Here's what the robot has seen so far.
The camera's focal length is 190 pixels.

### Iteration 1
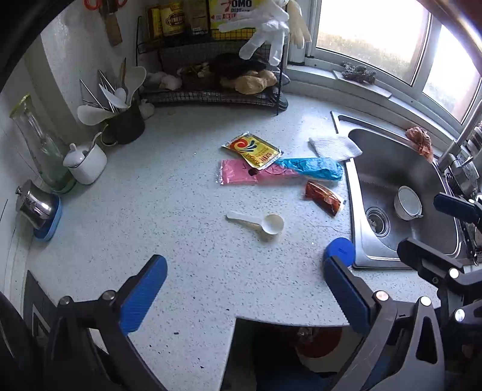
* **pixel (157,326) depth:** 18.4 cm
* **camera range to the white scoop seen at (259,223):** 26.3 cm
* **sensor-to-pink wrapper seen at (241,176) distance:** 30.2 cm
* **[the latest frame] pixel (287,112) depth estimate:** 41.6 cm
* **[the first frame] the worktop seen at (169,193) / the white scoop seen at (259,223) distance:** 15.8 cm

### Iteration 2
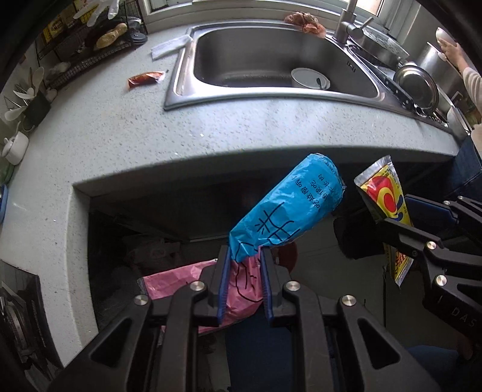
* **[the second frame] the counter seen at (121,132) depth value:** 20.7 cm

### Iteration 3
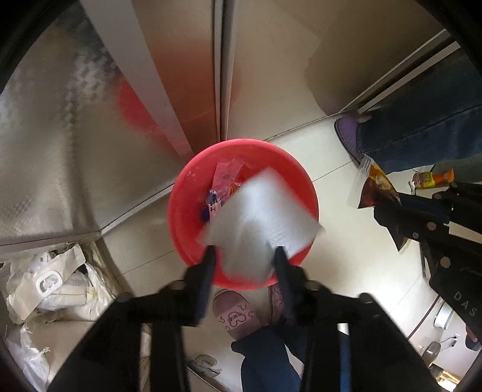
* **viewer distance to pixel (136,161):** 20.4 cm

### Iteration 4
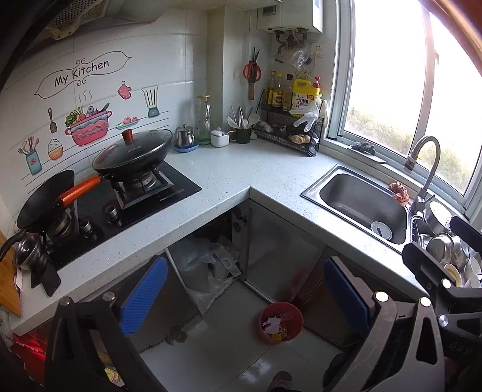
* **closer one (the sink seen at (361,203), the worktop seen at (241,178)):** the worktop
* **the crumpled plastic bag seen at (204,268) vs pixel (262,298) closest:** the crumpled plastic bag seen at (204,268)
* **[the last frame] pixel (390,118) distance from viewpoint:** 67.2 cm
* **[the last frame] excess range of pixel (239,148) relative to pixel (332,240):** 44.3 cm
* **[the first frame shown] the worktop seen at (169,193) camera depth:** 29.3 cm
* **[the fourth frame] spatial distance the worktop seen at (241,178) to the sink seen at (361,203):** 62.3 cm
